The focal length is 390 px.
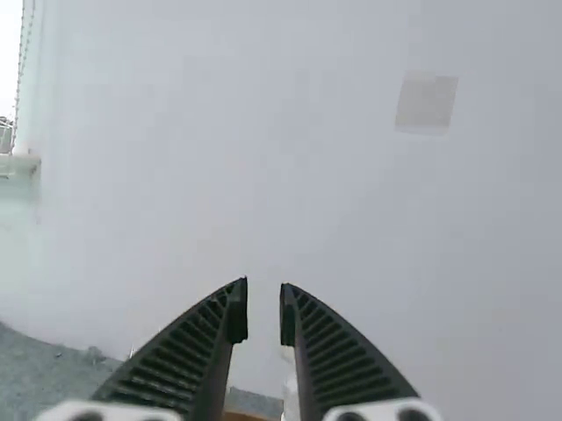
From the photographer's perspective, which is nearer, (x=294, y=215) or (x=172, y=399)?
(x=172, y=399)

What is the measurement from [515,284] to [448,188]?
13.6cm

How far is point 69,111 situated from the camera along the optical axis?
606mm

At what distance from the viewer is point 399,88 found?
1.588 feet

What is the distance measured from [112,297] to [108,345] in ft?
0.269

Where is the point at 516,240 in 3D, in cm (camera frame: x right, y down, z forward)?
(26.4, 3.4, 46.1)

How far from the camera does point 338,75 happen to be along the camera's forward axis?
502 millimetres

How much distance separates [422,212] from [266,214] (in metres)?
0.205

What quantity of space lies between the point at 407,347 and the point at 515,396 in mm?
133

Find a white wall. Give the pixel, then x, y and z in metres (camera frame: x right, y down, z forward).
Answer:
(306, 157), at (0.024, -0.072, 0.527)

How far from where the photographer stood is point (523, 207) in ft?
1.492

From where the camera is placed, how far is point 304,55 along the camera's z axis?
19.97 inches

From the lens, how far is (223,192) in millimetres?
564

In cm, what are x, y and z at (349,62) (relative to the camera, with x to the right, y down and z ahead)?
(7.5, -18.6, 49.6)

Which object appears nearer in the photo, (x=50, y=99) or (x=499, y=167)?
(x=499, y=167)

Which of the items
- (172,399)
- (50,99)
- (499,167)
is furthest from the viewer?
(50,99)

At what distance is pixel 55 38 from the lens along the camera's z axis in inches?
23.28

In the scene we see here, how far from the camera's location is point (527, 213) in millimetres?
455
